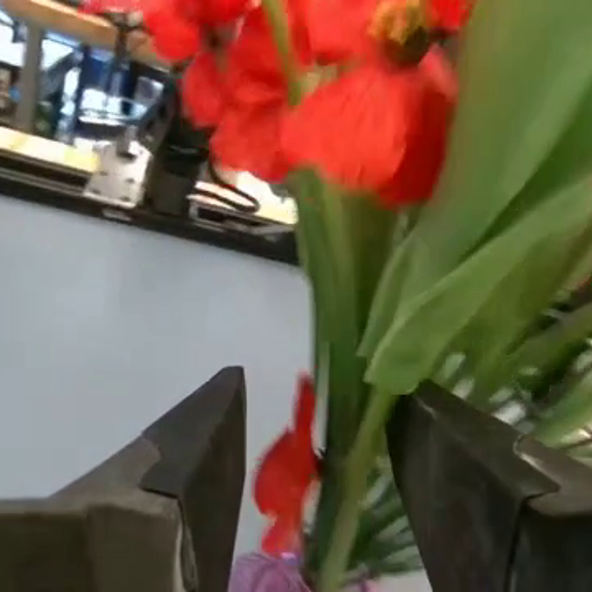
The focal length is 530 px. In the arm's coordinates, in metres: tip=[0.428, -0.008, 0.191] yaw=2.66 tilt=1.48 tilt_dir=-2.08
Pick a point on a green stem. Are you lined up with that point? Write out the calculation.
Green stem: pixel (380, 403)
Spot straight below the gripper: below the picture
Error right in the picture ~ 0.008 m
Error up in the picture ~ -0.013 m (as if seen from straight overhead; perspective puts the point's pixel above the landing spot)
Picture right, in the arm's axes = (cos(yaw), sin(yaw)) = (cos(2.66), sin(2.66)) = (-0.886, 0.463)
Picture up, in the arm's axes = (-sin(yaw), cos(yaw)) = (-0.463, -0.886)
Move = error right * picture right + error up * picture up = 0.008 * (-0.886, 0.463) + (-0.013) * (-0.463, -0.886) = (-0.001, 0.015) m
Target = tip + move = (0.428, -0.008) + (-0.001, 0.015) = (0.427, 0.007) m
Length of the move = sqrt((-0.001)**2 + 0.015**2) = 0.015 m
Lined up (within 0.02 m)? 0.015 < 0.02, so yes
